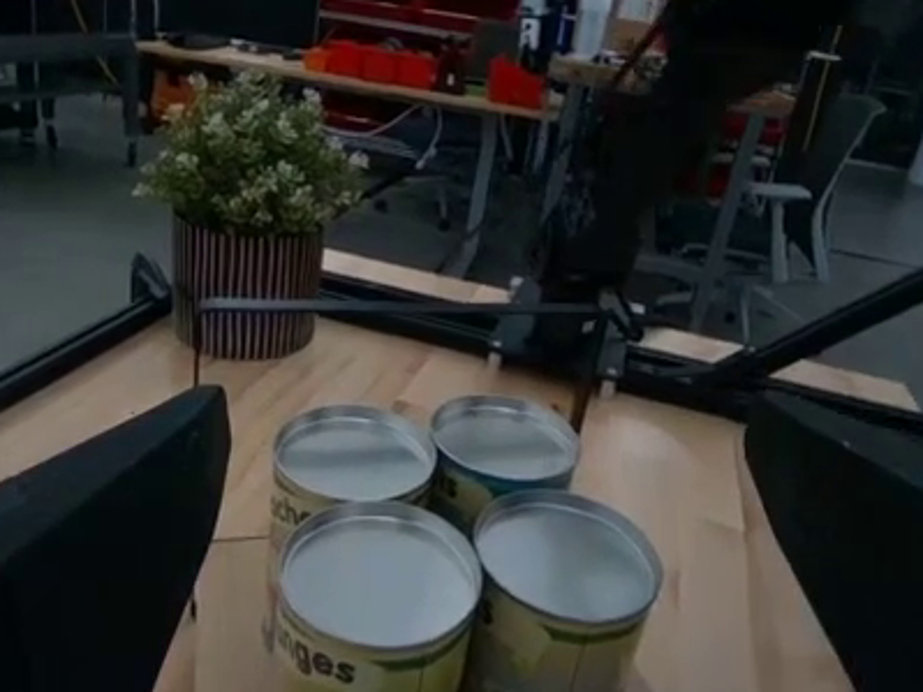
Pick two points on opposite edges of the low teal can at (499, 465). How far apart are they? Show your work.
Physical size: about 6.1 cm
Endpoints: (438, 465), (574, 465)
Size in the image = 574 - 438 = 136 px
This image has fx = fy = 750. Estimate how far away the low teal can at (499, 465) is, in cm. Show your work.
Depth = focal length * physical size / size in the image = 750 * 6.1 / 136 = 33.6 cm
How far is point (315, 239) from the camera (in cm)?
65.3
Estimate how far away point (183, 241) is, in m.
0.638
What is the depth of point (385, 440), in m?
0.325
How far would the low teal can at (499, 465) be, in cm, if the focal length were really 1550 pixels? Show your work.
Depth = focal length * physical size / size in the image = 1550 * 6.1 / 136 = 69.5 cm
